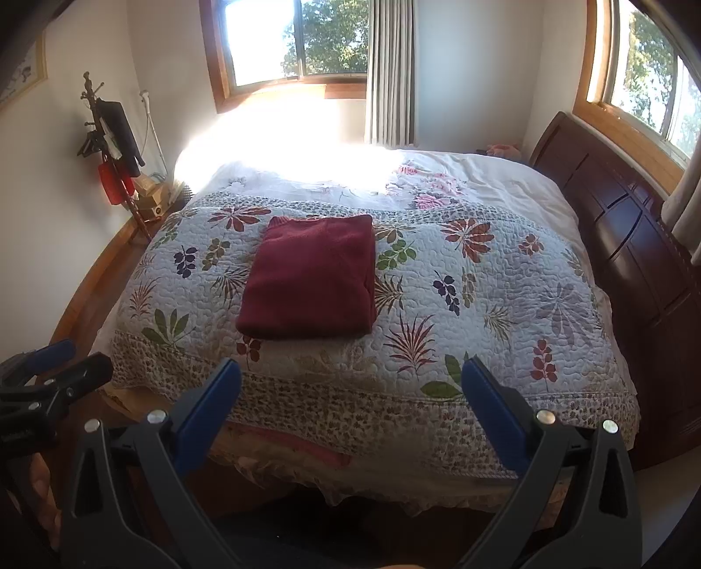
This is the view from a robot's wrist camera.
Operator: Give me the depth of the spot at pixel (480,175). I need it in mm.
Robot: Its depth is about 1132 mm.
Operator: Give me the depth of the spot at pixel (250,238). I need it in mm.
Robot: Its depth is about 614 mm.
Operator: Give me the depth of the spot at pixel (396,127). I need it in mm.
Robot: Its depth is about 1755 mm.
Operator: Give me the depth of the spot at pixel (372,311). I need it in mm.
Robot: Its depth is about 434 mm.
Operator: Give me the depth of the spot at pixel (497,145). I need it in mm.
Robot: Its depth is about 1673 mm.
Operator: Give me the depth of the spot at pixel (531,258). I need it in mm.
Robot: Its depth is about 574 mm.
